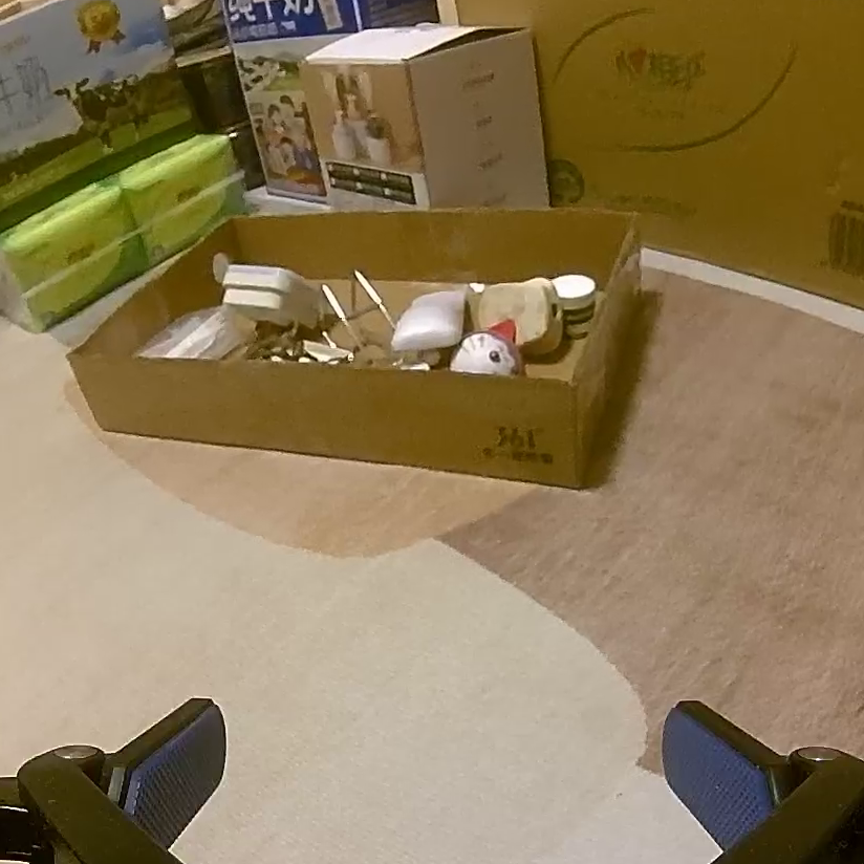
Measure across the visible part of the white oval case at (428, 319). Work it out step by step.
True size: about 3.8 cm
Edge pixels: (398, 322), (464, 317)
Apparent size = sqrt((464 - 398)^2 + (322 - 317)^2) = 66 px
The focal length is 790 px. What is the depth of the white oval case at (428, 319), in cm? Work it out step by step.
Depth = focal length * true size / apparent size = 790 * 3.8 / 66 = 45.5 cm
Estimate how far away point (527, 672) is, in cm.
33.0
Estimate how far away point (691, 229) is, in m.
0.559
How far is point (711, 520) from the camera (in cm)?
37.6
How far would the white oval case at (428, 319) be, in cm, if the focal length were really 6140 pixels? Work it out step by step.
Depth = focal length * true size / apparent size = 6140 * 3.8 / 66 = 353.5 cm
